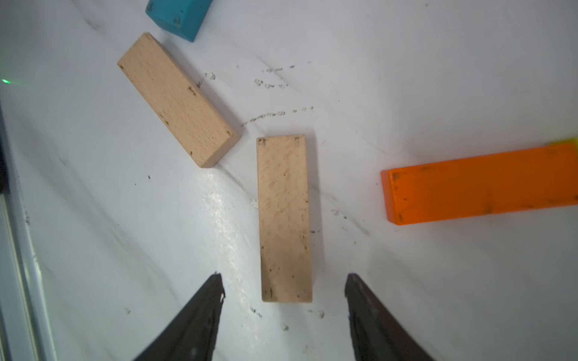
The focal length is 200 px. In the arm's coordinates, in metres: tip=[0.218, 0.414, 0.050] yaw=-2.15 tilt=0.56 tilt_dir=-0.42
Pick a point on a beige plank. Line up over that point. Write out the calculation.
Beige plank: pixel (285, 218)
Going straight down, the gripper lands at: (287, 272)
Error right in the picture ~ -0.001 m
Error up in the picture ~ 0.028 m
Picture right, in the arm's axes = (cos(yaw), sin(yaw)) = (cos(-2.15), sin(-2.15)) = (-0.547, -0.837)
Picture up, in the arm's axes = (-sin(yaw), cos(yaw)) = (0.837, -0.547)
Move = error right * picture right + error up * picture up = -0.001 * (-0.547, -0.837) + 0.028 * (0.837, -0.547) = (0.024, -0.014) m
Goal = tip + move = (0.218, 0.414) + (0.024, -0.014) = (0.242, 0.400) m
Length of the move = sqrt(0.024**2 + (-0.014)**2) = 0.028 m
Already lined up (within 0.02 m)? 0.028 >= 0.02, so no
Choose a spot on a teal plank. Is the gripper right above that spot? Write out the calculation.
Teal plank: pixel (178, 14)
Going straight down, the gripper lands at: (287, 272)
Error right in the picture ~ -0.067 m
Error up in the picture ~ 0.145 m
Picture right, in the arm's axes = (cos(yaw), sin(yaw)) = (cos(-2.15), sin(-2.15)) = (-0.547, -0.837)
Picture up, in the arm's axes = (-sin(yaw), cos(yaw)) = (0.837, -0.547)
Move = error right * picture right + error up * picture up = -0.067 * (-0.547, -0.837) + 0.145 * (0.837, -0.547) = (0.158, -0.023) m
Goal = tip + move = (0.218, 0.414) + (0.158, -0.023) = (0.376, 0.391) m
Length of the move = sqrt(0.158**2 + (-0.023)**2) = 0.160 m
Lined up (within 0.02 m)? 0.160 >= 0.02, so no
